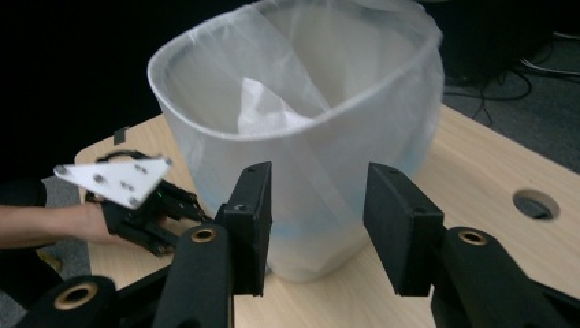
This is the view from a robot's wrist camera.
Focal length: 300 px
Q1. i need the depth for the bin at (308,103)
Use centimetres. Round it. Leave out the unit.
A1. 33

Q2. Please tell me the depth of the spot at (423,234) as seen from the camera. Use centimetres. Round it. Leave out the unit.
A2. 7

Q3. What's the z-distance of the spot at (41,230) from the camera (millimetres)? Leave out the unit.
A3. 341

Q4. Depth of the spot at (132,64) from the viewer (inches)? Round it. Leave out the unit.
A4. 44

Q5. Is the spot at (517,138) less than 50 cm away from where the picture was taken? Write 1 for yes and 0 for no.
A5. 0

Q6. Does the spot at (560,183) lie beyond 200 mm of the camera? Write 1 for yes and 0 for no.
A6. 1

